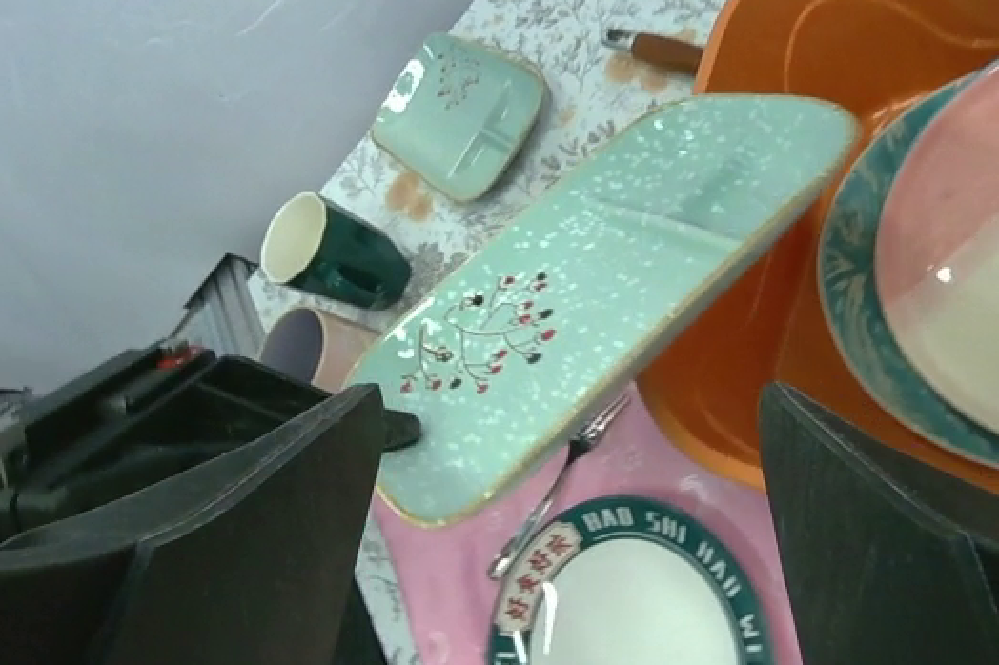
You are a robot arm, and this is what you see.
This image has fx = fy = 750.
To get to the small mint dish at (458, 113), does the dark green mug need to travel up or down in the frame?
Up
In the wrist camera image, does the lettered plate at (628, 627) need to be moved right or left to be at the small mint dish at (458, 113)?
Left
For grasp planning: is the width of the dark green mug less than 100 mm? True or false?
True
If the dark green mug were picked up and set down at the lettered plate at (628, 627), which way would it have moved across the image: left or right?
Right
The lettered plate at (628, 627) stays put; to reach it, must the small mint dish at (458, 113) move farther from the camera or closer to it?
Closer
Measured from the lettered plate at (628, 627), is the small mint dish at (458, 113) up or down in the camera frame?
Up
